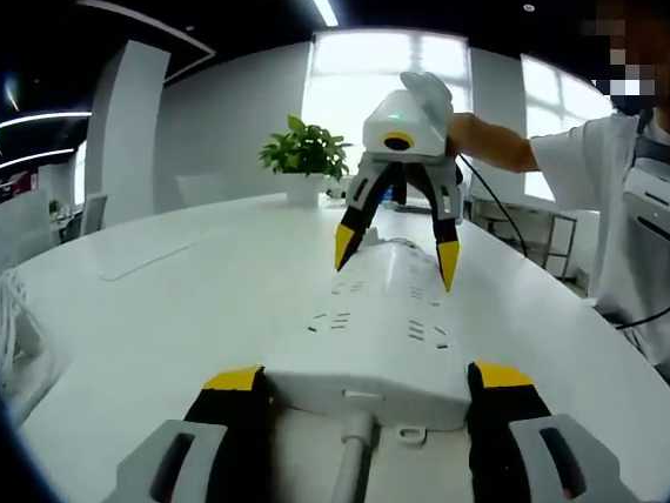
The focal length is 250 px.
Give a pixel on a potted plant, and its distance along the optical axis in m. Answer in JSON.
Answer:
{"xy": [306, 153], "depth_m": 0.895}

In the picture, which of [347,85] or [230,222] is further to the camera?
[347,85]

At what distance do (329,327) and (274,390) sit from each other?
0.043 m

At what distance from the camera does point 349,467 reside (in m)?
0.063

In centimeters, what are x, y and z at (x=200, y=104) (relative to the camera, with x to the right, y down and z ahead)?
(-181.2, -189.8, 248.4)

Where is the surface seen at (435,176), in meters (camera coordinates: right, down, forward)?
(0.099, -0.075, 0.226)

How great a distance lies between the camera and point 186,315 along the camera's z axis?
0.587 feet

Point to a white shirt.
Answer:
(630,267)

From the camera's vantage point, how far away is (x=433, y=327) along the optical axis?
0.122 metres

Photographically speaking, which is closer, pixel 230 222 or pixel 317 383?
pixel 317 383

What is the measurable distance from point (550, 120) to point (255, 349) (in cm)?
314.8

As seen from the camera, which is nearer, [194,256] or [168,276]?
[168,276]

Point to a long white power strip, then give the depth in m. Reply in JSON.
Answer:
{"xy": [380, 310], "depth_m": 0.131}

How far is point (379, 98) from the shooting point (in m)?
2.228

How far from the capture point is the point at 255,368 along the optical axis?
0.322 feet

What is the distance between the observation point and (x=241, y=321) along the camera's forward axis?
17.9 centimetres

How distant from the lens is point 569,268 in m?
2.009

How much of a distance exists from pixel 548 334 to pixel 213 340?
25.9cm

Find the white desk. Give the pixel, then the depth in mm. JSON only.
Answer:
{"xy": [174, 310], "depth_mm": 184}

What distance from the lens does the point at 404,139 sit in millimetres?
196

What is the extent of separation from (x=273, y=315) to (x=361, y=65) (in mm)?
2863
